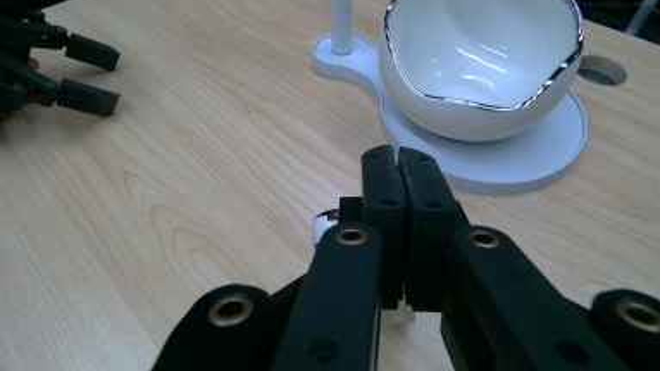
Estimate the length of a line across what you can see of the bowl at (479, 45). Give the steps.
Real span ≈ 12.5 cm
Edges: (379, 50), (581, 50)
Span in pixels = 581 - 379 = 202 px
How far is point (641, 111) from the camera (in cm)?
33.0
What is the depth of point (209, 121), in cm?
32.4
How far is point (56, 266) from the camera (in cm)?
24.0
